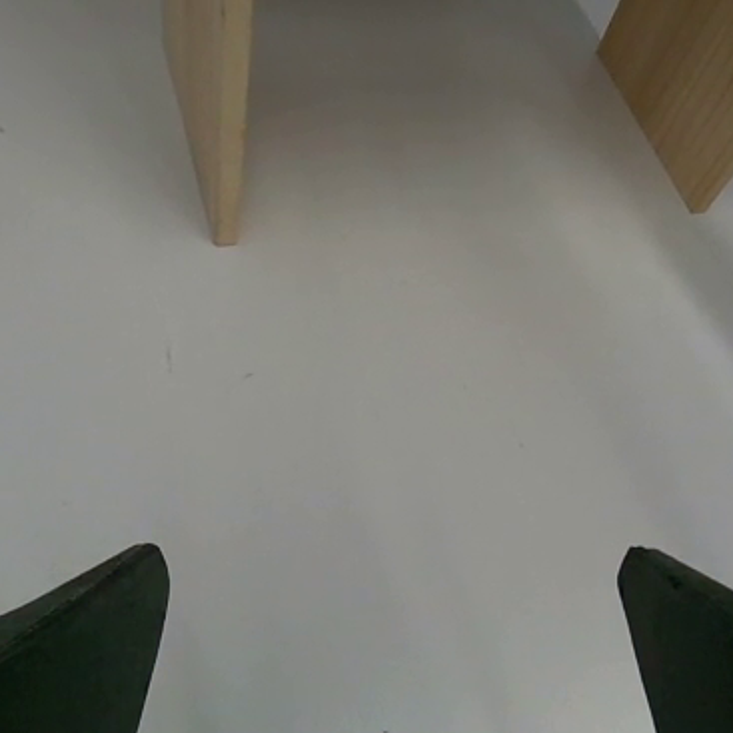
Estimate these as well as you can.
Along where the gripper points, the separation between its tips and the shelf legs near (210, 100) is 0.355 meters.
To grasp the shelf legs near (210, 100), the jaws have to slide left.
